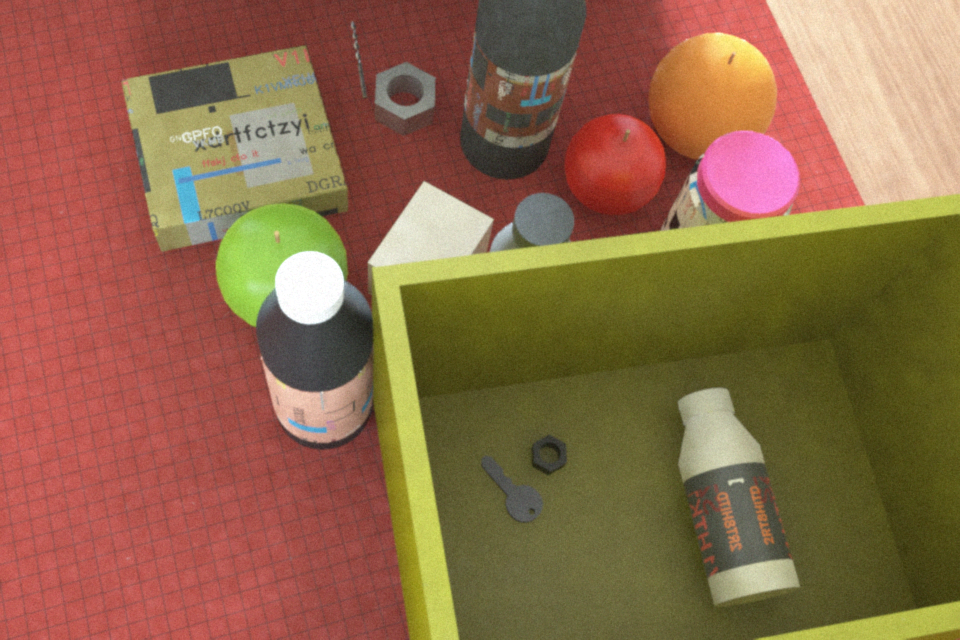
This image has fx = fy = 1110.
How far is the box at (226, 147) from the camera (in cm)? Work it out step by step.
True size ≈ 11.6 cm
Edges: (140, 166), (328, 125)
Apparent size = sqrt((328 - 140)^2 + (166 - 125)^2) = 192 px
Distance from the camera = focal length * true size / apparent size = 1110 * 11.6 / 192 = 67.1 cm
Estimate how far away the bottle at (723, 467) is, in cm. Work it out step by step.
True size ≈ 11.9 cm
Edges: (703, 390), (758, 600)
Apparent size = sqrt((758 - 703)^2 + (600 - 390)^2) = 217 px
Distance from the camera = focal length * true size / apparent size = 1110 * 11.9 / 217 = 60.9 cm
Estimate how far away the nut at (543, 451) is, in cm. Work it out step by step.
True size ≈ 2.2 cm
Edges: (532, 445), (565, 464)
Apparent size = sqrt((565 - 532)^2 + (464 - 445)^2) = 38 px
Distance from the camera = focal length * true size / apparent size = 1110 * 2.2 / 38 = 64.3 cm
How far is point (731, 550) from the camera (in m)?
0.60
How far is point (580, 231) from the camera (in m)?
0.71
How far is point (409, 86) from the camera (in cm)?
73.7
